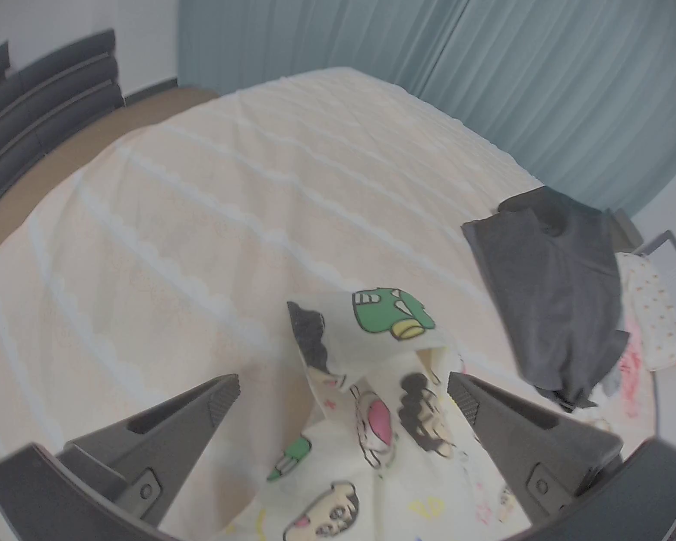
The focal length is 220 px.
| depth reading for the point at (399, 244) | 232 millimeters |
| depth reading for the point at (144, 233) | 155 millimeters |
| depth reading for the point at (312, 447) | 117 millimeters |
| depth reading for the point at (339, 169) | 274 millimeters |
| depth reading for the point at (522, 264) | 211 millimeters |
